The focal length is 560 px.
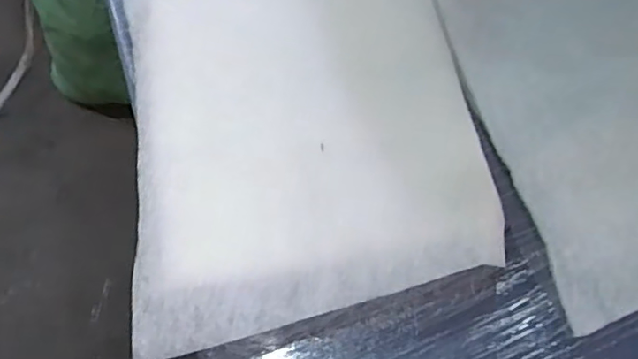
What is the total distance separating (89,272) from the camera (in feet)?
4.51

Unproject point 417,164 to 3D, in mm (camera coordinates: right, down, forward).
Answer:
(125, -19, 696)

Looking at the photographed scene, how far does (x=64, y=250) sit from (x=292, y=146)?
93.7 centimetres

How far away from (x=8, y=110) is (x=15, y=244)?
1.295ft

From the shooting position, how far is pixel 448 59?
30.76 inches

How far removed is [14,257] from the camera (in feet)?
4.58

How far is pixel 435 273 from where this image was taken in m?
0.63

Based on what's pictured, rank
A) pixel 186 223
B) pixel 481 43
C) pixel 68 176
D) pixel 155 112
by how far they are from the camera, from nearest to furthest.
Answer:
pixel 186 223 < pixel 155 112 < pixel 481 43 < pixel 68 176

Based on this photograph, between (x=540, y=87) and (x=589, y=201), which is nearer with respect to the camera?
(x=589, y=201)

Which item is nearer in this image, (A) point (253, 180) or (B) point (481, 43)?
(A) point (253, 180)

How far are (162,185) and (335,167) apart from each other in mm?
207

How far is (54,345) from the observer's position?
1323 mm

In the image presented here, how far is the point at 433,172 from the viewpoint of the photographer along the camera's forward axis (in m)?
0.69

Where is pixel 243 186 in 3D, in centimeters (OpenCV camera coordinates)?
(-8.8, 0.7, 67.1)

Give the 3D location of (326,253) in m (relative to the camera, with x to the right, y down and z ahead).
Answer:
(0.010, 0.084, 0.642)

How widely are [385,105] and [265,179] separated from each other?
0.19m

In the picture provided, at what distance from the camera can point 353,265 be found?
2.080 feet

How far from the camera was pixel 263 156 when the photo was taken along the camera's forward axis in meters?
0.69

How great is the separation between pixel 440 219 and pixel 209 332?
0.941ft

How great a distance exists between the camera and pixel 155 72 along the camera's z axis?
2.413 ft

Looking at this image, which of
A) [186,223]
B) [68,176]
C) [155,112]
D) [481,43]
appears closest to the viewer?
[186,223]

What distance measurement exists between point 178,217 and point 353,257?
20.7 cm

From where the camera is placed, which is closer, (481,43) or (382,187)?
(382,187)
